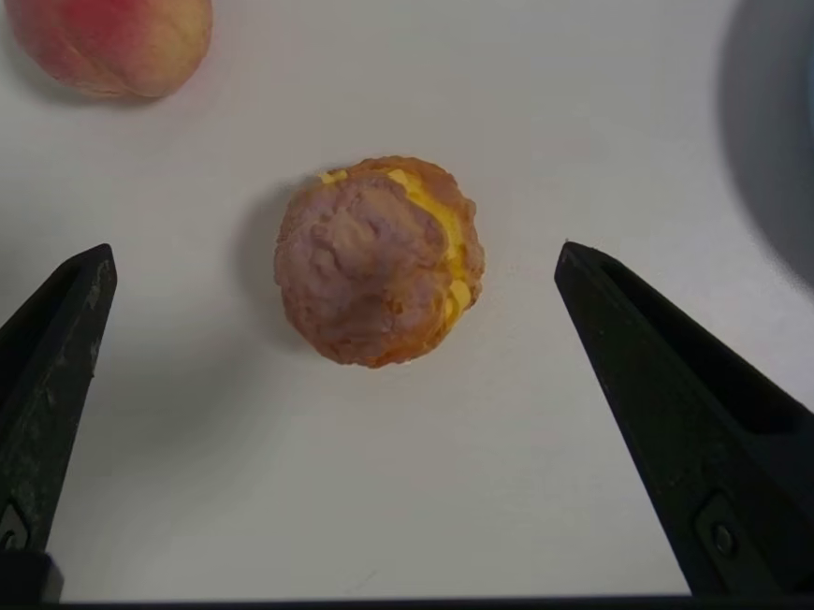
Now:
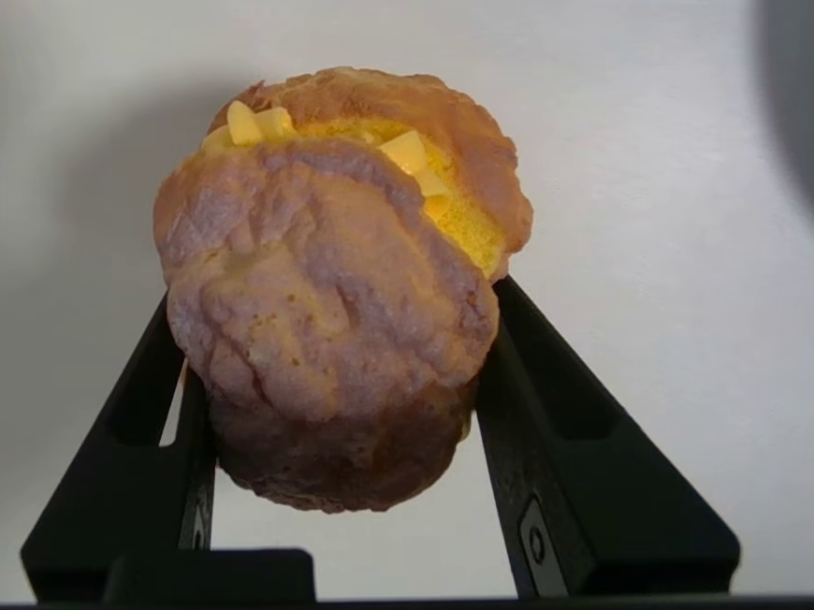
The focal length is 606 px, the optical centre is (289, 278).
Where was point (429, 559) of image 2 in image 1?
[505, 539]
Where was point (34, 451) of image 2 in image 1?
[202, 419]
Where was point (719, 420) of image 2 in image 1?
hidden
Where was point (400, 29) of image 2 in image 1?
[485, 135]
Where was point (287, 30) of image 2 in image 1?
[411, 134]
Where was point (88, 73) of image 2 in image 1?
[280, 155]
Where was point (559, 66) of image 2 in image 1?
[592, 161]
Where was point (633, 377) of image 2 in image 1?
hidden
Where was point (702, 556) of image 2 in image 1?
on the gripper
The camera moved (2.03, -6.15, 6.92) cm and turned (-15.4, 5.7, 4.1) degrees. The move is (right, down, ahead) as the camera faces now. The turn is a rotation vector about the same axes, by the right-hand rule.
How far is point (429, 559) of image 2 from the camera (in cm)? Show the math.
Match in image 1: (505, 539)
Lens distortion: small
Without the rotation = (505, 539) rotated by (15.4, -5.7, -4.1) degrees = (437, 345)
Parallax in y = 345 - 559 = -214 px
Pixels from centre = 345 - 278 = 67 px
Depth = (focal length * move down - pixels from centre * move ahead) / parallax = (606 * (-6.15) - 67 * 6.92) / (-214) = (-3726.9 - 463.64) / (-214) = -4190.54 / (-214) = 19.6 cm
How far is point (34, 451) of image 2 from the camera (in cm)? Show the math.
Match in image 1: (202, 419)
Lens distortion: small
Without the rotation = (202, 419) rotated by (15.4, -5.7, -4.1) degrees = (147, 263)
Parallax in y = 263 - 451 = -188 px
Pixels from centre = 263 - 278 = -15 px
Depth = (focal length * move down - pixels from centre * move ahead) / parallax = (606 * (-6.15) - (-15) * 6.92) / (-188) = (-3726.9 - (-103.8)) / (-188) = -3623.1 / (-188) = 19.3 cm
